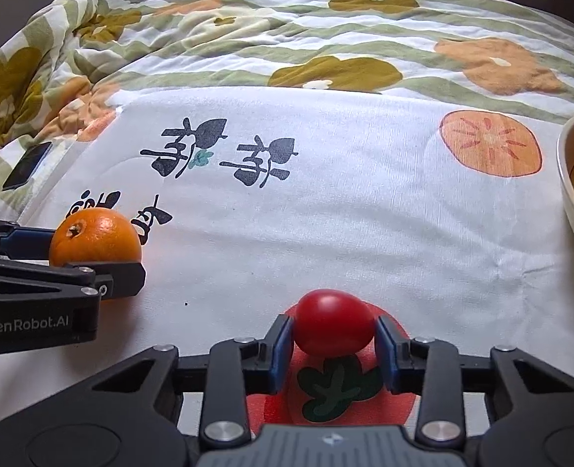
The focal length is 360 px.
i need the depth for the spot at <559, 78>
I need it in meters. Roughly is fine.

Approx. 0.60 meters.

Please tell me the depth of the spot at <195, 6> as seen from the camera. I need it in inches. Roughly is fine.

Approx. 38 inches.

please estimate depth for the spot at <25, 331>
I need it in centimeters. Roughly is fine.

Approx. 9 centimeters.

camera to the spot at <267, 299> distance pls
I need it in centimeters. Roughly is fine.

Approx. 19 centimeters.

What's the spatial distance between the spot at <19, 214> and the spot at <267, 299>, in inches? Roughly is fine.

Approx. 24 inches.

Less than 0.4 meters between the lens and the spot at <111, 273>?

Yep.

